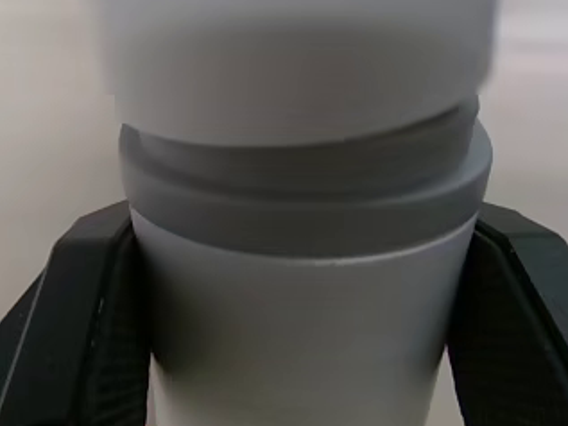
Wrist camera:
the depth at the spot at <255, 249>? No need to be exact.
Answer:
3 inches.
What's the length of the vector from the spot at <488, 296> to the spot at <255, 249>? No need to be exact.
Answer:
1 inch.
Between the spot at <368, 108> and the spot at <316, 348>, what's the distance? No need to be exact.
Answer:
1 inch.
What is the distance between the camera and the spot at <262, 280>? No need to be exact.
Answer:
3 inches.
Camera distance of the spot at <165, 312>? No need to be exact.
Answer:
3 inches.
